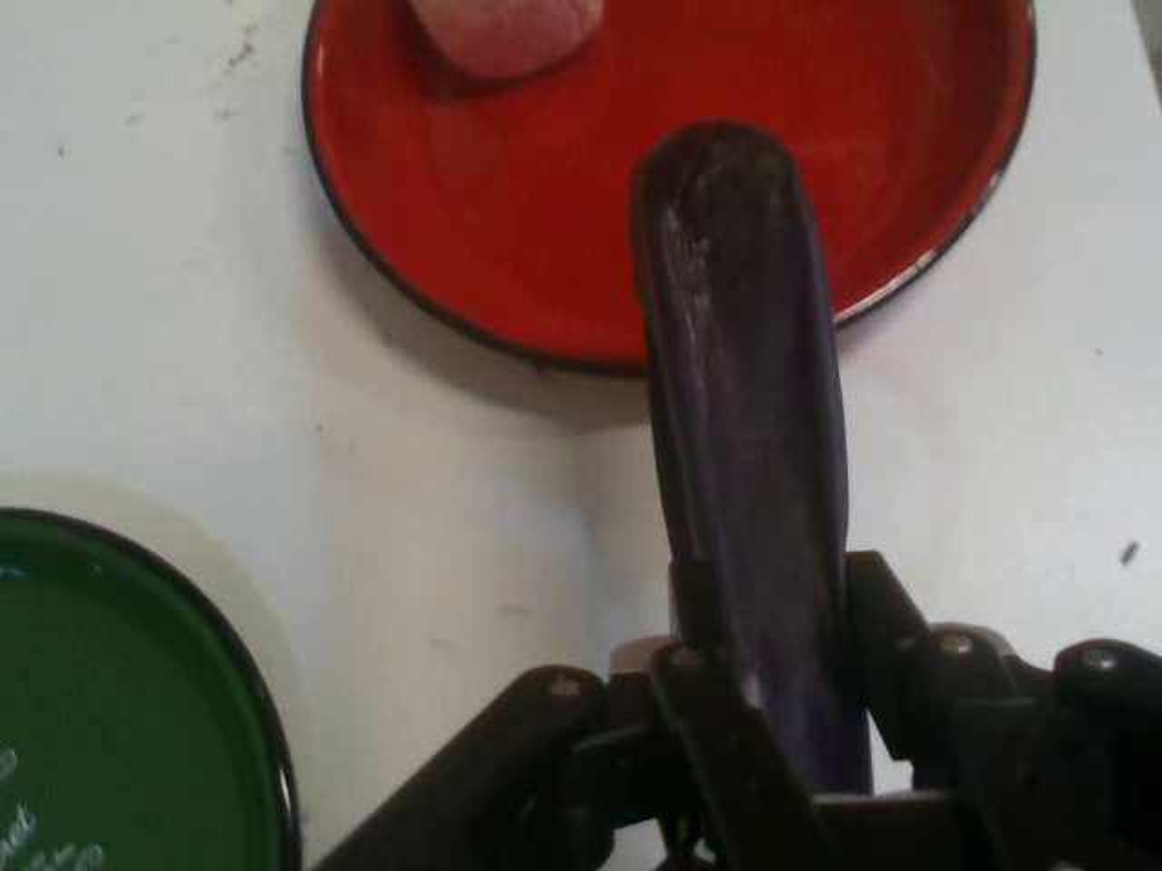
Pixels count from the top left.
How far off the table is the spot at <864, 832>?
22.9 cm
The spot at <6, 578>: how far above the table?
1.5 cm
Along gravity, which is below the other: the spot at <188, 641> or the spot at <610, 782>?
the spot at <188, 641>
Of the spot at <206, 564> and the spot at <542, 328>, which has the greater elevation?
the spot at <542, 328>
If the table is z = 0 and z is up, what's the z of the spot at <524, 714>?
21.6 cm
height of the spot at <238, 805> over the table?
1.6 cm
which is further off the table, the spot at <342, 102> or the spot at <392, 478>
the spot at <342, 102>
